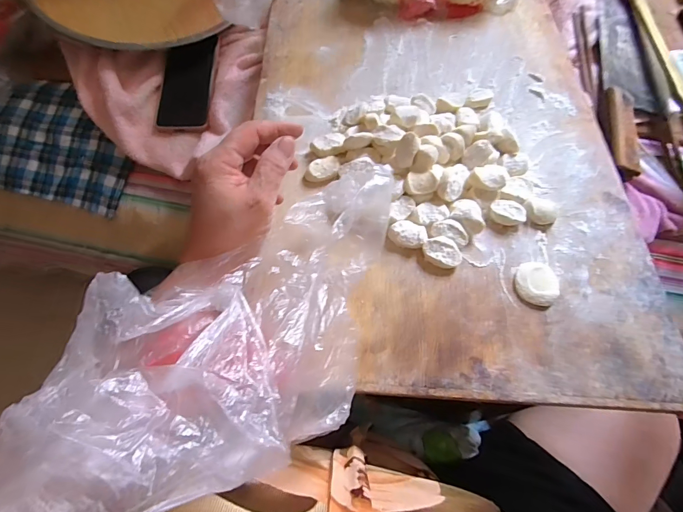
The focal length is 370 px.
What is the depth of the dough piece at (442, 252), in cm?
34.0
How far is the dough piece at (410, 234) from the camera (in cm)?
34.9
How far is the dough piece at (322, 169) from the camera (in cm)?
39.1
